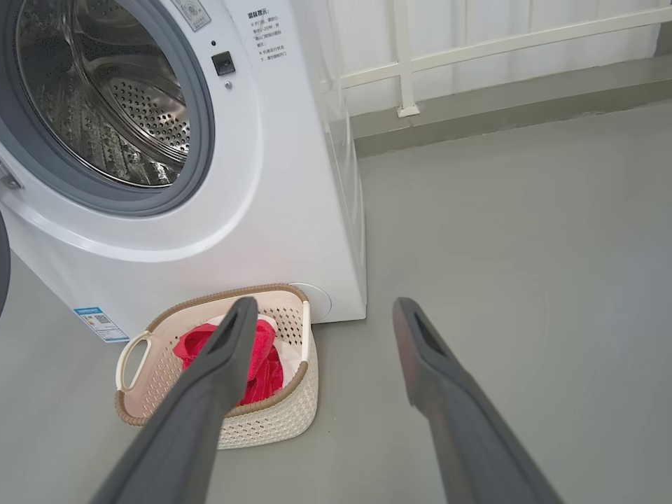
farther target (point (169, 365), point (330, 142)) = point (169, 365)
point (659, 336) observed depth = 19.9 in
camera-to-point (267, 246) distance = 21.0 in
more distant: point (604, 153) or point (82, 421) = point (604, 153)
distance between point (82, 421) and point (80, 220) = 15.3 in
lens-to-point (80, 220) distance = 21.3 in
point (330, 142) / point (267, 246) distance = 7.2 in
